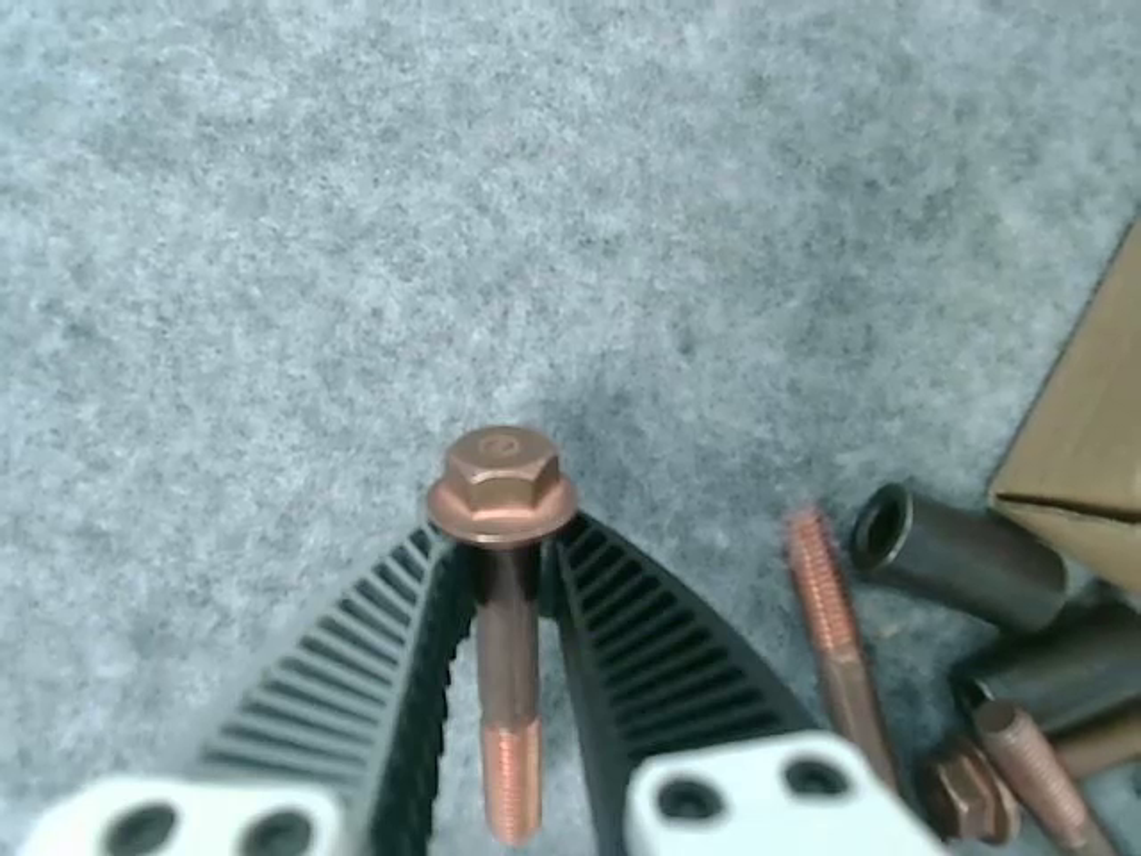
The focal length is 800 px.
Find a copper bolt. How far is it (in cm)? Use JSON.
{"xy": [833, 632], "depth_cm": 14.6}
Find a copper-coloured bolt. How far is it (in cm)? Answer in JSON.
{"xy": [1017, 744], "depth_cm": 13.8}
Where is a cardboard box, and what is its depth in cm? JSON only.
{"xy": [1067, 482], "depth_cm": 14.8}
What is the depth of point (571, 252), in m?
0.15
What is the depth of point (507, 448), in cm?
11.7
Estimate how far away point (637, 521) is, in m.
0.15
